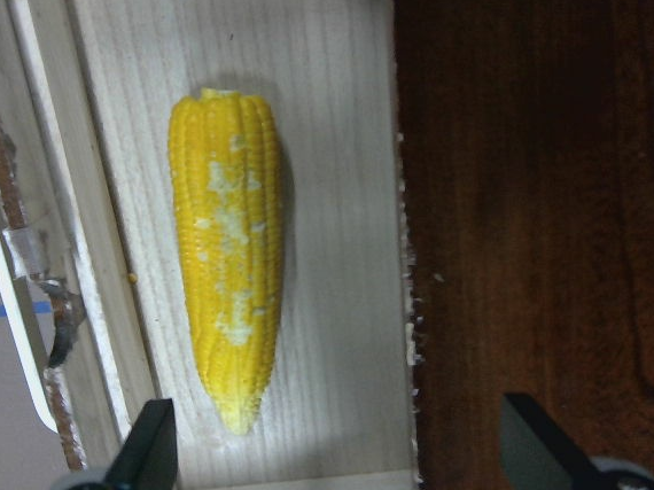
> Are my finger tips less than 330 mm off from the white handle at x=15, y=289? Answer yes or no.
yes
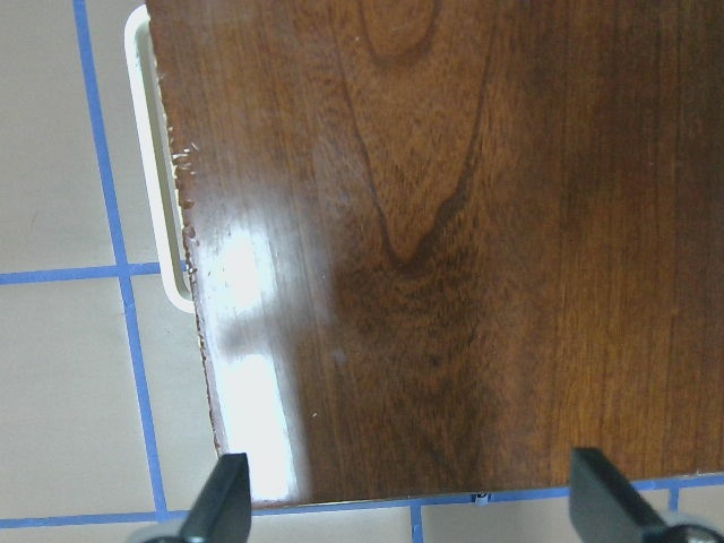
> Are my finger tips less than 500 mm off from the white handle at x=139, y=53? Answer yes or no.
yes
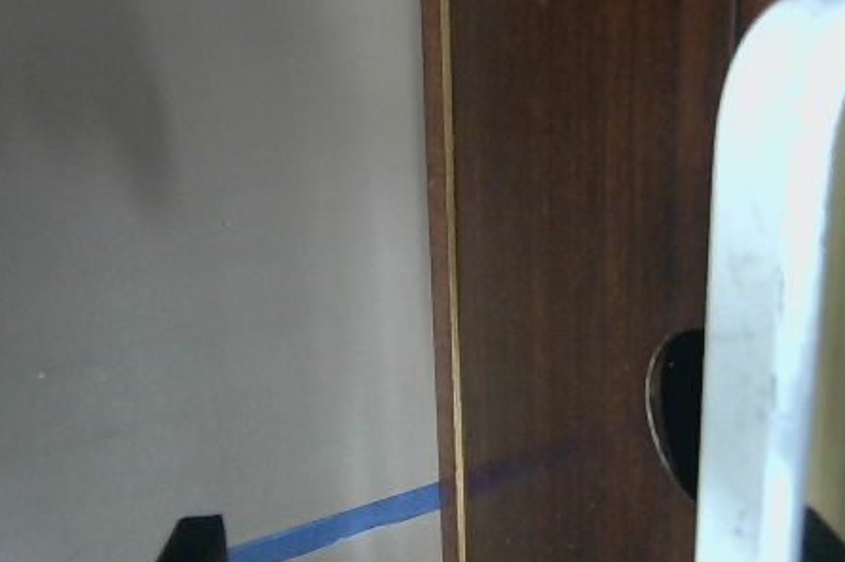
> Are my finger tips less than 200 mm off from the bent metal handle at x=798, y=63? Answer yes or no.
yes
